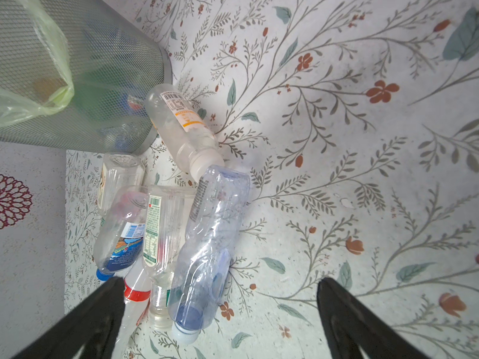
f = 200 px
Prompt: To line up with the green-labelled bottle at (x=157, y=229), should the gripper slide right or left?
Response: Left.

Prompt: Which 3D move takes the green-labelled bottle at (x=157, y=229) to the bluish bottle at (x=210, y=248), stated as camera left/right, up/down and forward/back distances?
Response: Right: 6 cm / down: 1 cm / back: 3 cm.

